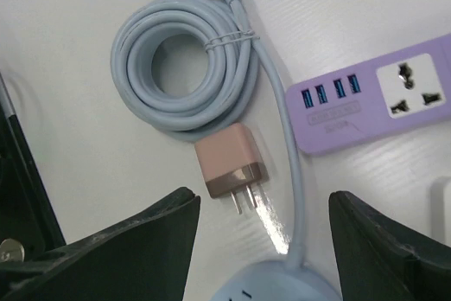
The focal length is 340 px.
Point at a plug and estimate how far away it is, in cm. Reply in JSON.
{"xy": [229, 156], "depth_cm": 23.1}
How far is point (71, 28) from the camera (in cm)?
30.2
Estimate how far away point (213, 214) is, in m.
0.259
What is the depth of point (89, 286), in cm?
6.0
